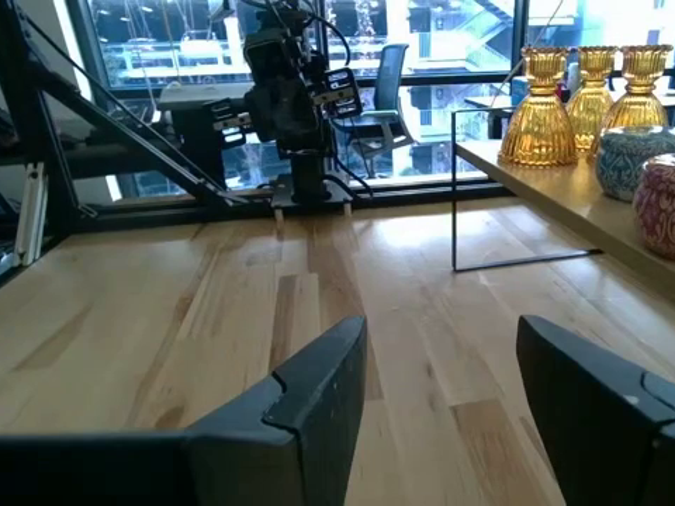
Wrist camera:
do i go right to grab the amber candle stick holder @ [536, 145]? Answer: yes
